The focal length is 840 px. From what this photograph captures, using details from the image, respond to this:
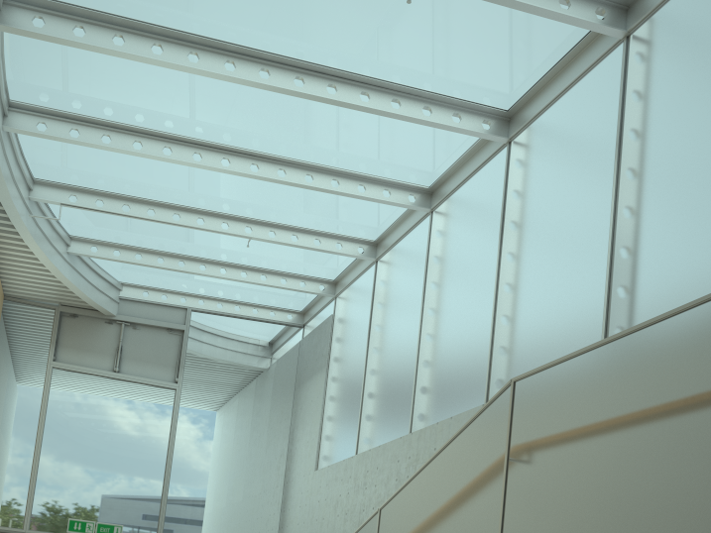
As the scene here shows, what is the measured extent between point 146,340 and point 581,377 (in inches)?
437

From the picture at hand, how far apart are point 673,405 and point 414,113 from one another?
18.8ft

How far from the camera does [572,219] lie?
23.1 ft

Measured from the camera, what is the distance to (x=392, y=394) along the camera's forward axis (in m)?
9.87

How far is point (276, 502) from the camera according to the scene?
13.4 m

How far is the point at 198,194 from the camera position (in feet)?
34.4

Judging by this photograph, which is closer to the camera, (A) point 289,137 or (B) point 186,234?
(A) point 289,137

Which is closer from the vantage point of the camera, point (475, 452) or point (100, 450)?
point (475, 452)

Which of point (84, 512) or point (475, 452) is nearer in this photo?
point (475, 452)

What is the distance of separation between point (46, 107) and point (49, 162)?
123 centimetres

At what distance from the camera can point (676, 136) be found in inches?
239

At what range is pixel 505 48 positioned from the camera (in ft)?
25.0

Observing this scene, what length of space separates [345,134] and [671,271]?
4185mm

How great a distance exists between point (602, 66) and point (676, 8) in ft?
2.71

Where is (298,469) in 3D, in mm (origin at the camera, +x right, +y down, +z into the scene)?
(-878, 3081, 12881)

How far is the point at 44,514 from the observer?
39.8 feet

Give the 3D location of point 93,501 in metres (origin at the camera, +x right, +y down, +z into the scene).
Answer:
(-4.04, 3.51, 12.45)

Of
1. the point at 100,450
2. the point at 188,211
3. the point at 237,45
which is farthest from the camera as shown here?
the point at 100,450

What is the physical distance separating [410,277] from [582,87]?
3.35 m

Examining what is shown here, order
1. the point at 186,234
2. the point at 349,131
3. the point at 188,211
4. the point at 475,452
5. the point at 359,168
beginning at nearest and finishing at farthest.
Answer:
the point at 475,452 → the point at 349,131 → the point at 359,168 → the point at 188,211 → the point at 186,234

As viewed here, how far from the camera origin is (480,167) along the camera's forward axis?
356 inches

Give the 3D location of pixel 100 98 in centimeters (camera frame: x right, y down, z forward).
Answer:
(-240, -150, 861)

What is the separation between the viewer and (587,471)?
10.5 ft
